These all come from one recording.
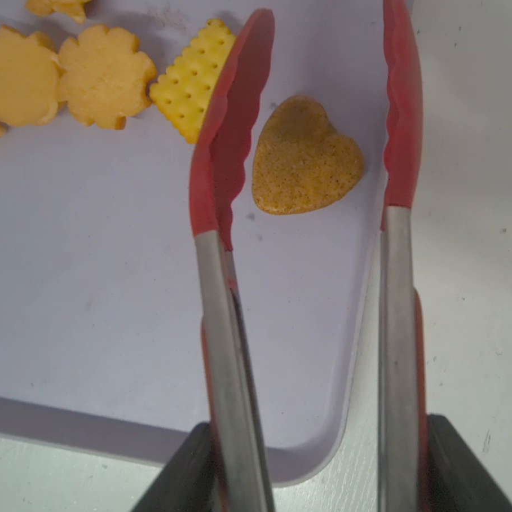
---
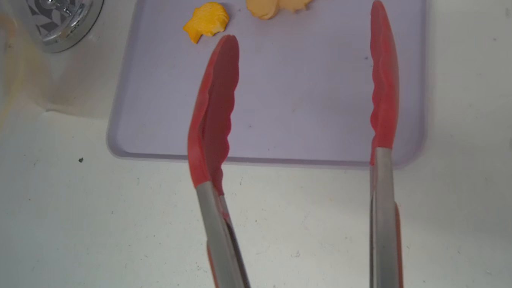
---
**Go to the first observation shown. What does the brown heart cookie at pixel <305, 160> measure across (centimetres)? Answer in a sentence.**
A gripper closing on the brown heart cookie at pixel <305, 160> needs an opening of about 4.9 centimetres.

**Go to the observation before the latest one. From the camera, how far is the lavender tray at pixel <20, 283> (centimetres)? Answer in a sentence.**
Relative to the camera, the lavender tray at pixel <20, 283> sits at a depth of 18.9 centimetres.

